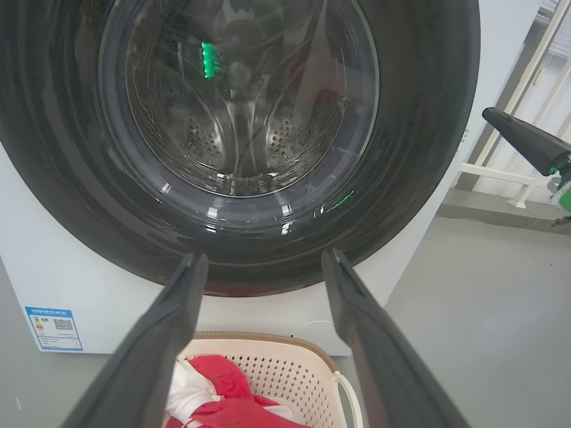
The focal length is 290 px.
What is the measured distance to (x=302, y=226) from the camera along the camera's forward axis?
0.405 metres

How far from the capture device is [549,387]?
0.677m

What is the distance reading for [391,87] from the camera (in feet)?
1.057

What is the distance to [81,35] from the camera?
0.269m

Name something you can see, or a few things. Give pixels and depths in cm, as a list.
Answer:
- washing machine door (43, 148): 28.8 cm
- white washing machine (25, 268): 38.6 cm
- white railing (535, 60): 138.1 cm

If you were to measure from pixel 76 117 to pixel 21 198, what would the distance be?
13.8cm

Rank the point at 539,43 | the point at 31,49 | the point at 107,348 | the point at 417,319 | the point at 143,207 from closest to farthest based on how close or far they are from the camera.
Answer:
the point at 31,49
the point at 143,207
the point at 107,348
the point at 417,319
the point at 539,43

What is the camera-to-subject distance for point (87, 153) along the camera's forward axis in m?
0.309

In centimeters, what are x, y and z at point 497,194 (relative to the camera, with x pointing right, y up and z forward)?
(127.7, 11.4, 176.2)

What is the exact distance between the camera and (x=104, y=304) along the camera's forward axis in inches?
17.22

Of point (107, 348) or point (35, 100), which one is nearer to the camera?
point (35, 100)

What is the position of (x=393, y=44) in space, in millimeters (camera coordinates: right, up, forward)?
(109, 170, 298)

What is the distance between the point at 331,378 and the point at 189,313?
0.436 m

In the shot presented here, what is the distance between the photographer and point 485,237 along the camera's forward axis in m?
1.351

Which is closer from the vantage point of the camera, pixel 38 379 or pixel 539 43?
pixel 38 379

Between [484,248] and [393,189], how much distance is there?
116.0 cm

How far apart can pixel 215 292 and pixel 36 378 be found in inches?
14.78

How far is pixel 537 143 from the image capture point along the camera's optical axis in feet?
0.827
